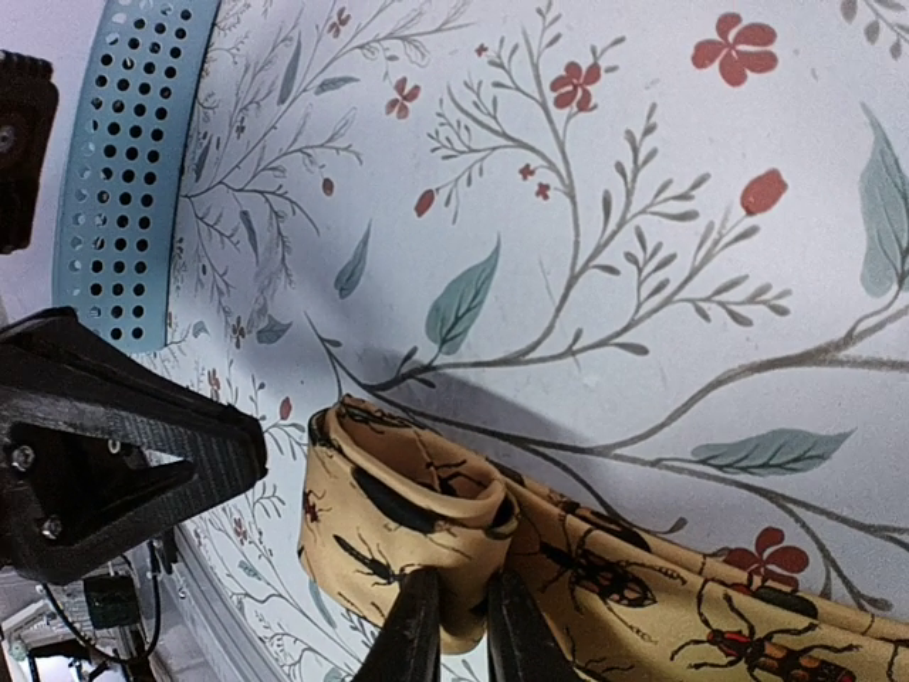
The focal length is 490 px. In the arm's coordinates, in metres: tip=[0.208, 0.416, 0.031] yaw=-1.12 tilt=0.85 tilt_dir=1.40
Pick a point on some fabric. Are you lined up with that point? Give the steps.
Fabric: pixel (399, 500)
Where the gripper would land if it went straight down: (516, 557)
Error right in the image ≈ -0.007 m
Error up in the image ≈ 0.021 m
Image right, in the arm's axes = (cos(yaw), sin(yaw)) = (cos(-1.12), sin(-1.12)) = (0.436, -0.900)
Image up, in the arm's axes = (-sin(yaw), cos(yaw)) = (0.900, 0.436)
Move = error right × image right + error up × image up = -0.007 × (0.436, -0.900) + 0.021 × (0.900, 0.436) = (0.016, 0.015) m
Target = tip + move = (0.208, 0.416) + (0.016, 0.015) = (0.224, 0.431) m
Distance to move = √(0.016² + 0.015²) = 0.022 m
Lined up (within 0.02 m)? 0.022 ≥ 0.02, so no
